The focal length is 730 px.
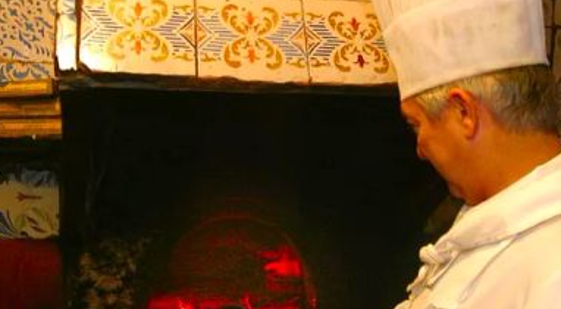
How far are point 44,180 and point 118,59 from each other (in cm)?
68

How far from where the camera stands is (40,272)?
1.94 metres

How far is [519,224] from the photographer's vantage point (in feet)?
2.88

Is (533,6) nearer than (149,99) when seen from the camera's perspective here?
Yes

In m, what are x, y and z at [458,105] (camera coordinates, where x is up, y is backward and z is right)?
(0.07, -0.96, 0.24)

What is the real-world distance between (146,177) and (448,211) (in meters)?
0.81

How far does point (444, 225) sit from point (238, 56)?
32.8 inches

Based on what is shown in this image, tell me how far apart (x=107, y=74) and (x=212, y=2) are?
28 cm

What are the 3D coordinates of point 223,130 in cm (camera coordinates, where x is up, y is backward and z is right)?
(7, -196, -15)

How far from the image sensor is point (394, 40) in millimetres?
1080

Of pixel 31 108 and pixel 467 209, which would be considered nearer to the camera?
pixel 467 209

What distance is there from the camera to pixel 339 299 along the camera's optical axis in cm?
201

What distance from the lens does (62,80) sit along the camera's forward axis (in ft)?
4.64

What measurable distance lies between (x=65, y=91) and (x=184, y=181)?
21.8 inches

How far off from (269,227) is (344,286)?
10.5 inches

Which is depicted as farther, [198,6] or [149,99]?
[149,99]

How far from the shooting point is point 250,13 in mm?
1543

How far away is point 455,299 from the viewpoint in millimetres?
924

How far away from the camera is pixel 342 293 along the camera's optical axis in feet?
6.61

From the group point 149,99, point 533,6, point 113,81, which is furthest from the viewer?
point 149,99

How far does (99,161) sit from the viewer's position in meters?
1.86

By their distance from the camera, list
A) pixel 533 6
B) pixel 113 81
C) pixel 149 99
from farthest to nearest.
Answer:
pixel 149 99
pixel 113 81
pixel 533 6

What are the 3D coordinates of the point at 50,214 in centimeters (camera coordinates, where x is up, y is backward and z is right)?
(-16, -197, -61)
